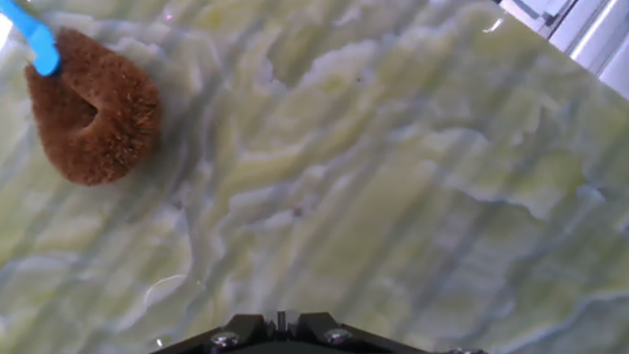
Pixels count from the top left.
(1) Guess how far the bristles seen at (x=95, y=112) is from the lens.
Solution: about 358 mm
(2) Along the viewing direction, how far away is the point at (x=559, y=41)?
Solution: about 390 mm
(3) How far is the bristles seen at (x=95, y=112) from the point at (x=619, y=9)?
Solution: about 341 mm
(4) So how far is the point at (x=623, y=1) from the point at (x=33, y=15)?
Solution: about 393 mm
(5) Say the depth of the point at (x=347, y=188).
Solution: about 397 mm
